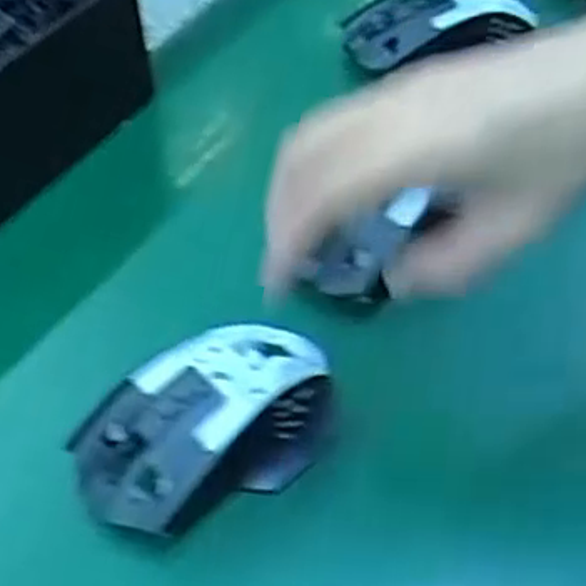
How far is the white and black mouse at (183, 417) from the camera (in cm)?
41.8
